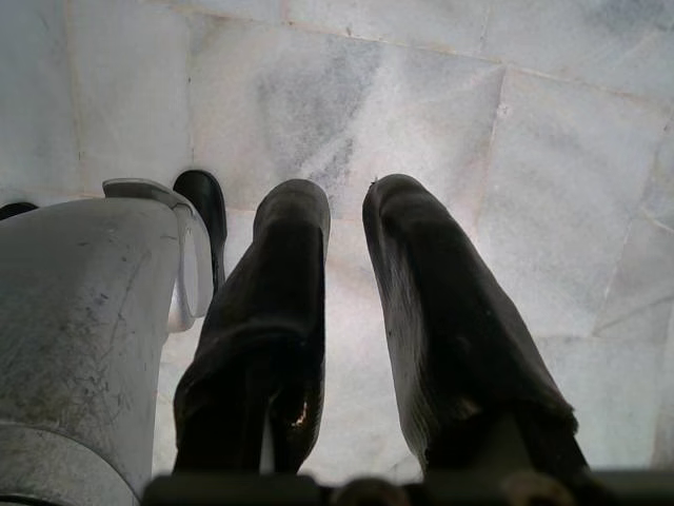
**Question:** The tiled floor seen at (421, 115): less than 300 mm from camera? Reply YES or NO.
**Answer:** NO

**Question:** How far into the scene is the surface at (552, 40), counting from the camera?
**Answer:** Looks like 619 mm.

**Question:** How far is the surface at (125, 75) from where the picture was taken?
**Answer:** Roughly 564 mm from the viewpoint.

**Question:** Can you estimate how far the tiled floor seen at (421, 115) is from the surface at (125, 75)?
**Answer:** About 408 mm.

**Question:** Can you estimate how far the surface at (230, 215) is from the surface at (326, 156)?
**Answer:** The distance is about 162 mm.

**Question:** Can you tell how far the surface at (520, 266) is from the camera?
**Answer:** Estimated at 684 mm.

